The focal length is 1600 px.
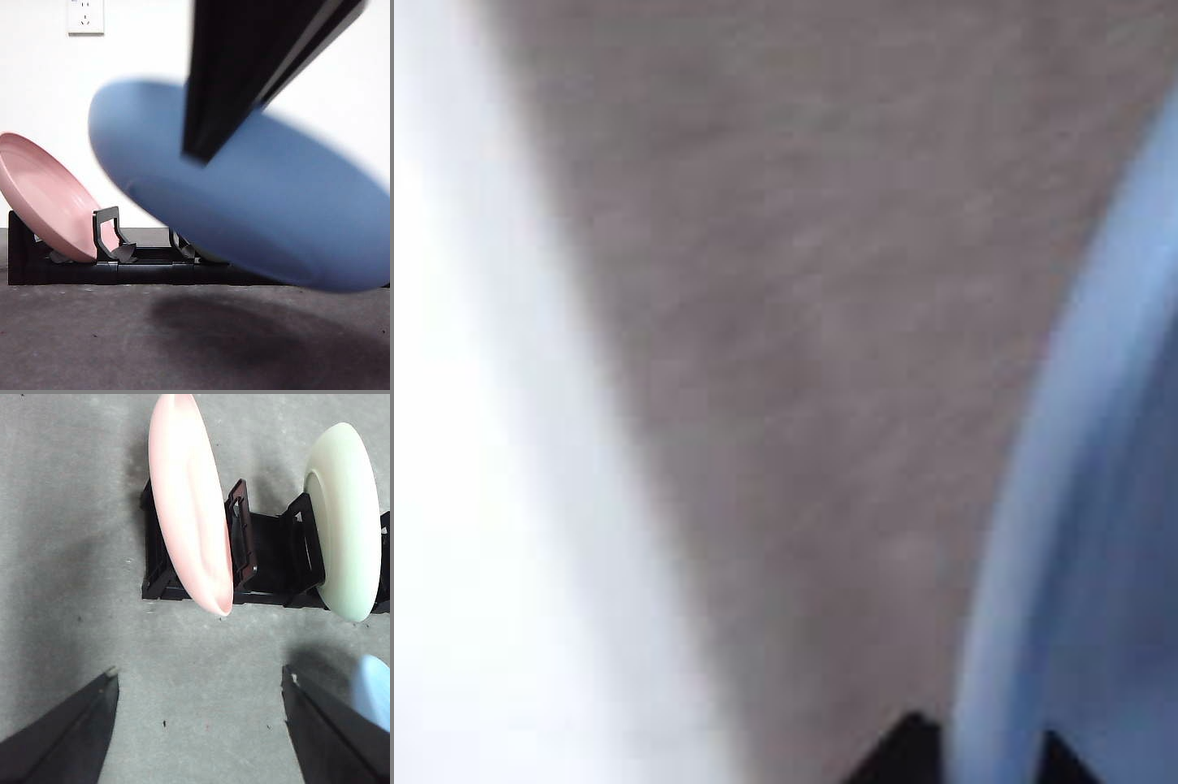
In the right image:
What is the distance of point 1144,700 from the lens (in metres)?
0.15

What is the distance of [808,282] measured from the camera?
25.0cm

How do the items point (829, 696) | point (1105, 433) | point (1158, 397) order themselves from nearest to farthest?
point (1105, 433), point (1158, 397), point (829, 696)

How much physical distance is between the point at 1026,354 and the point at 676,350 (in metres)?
0.05

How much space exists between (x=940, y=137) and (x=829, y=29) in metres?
0.02

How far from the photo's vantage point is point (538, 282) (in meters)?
0.25

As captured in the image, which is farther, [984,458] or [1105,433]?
[984,458]

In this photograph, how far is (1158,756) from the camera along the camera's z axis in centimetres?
15.0

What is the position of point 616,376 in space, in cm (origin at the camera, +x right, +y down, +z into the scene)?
(-2.6, -0.2, 24.9)

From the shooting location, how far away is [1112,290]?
0.340 feet

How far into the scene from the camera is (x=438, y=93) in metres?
0.25

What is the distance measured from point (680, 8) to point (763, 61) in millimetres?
15

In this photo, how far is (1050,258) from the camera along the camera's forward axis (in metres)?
0.25

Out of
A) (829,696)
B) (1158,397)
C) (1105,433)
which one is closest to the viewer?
(1105,433)

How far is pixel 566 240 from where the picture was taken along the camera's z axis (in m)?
0.25

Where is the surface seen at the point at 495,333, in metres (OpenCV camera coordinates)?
(-0.044, -0.009, 0.250)

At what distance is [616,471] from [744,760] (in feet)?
0.16

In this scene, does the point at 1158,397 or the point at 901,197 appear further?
the point at 901,197

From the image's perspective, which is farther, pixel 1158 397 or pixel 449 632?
pixel 449 632

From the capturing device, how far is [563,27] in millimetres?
255

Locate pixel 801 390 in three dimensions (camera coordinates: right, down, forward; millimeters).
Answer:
(3, 0, 248)

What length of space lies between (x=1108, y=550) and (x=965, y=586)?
0.10m
